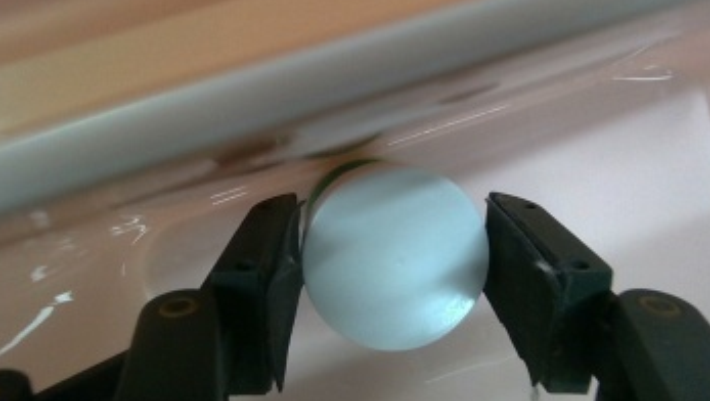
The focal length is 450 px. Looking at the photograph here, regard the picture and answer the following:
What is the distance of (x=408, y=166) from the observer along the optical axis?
0.090 meters

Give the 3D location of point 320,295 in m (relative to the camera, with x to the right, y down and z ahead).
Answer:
(-0.007, 0.019, 0.089)

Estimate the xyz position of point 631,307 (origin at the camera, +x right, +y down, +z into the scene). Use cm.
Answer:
(4.2, 1.6, 6.7)

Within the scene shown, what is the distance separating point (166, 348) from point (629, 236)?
15.8cm

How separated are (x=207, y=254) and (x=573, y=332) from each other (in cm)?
10.8

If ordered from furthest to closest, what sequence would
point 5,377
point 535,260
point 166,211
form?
point 166,211, point 535,260, point 5,377

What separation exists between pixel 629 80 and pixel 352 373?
137mm

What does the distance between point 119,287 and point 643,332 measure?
0.454ft

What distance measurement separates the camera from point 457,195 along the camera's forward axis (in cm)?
9.0

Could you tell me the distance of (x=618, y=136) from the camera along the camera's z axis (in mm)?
154

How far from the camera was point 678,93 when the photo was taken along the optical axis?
15.4cm

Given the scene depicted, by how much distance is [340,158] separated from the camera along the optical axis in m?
0.132

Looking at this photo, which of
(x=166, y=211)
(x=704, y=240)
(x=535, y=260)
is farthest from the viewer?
(x=704, y=240)

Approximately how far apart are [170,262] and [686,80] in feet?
0.605

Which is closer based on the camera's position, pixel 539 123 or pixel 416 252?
pixel 416 252

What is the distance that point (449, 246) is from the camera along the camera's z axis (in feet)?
0.296

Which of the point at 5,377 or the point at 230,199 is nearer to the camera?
the point at 5,377

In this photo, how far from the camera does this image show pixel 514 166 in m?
0.151

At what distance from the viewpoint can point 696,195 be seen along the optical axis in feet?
0.523

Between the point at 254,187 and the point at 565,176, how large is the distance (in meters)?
0.105

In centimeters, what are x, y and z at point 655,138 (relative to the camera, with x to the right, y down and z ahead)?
(10.5, -2.2, 15.5)

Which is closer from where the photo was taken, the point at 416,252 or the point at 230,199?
the point at 416,252

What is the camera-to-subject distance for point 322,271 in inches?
3.49
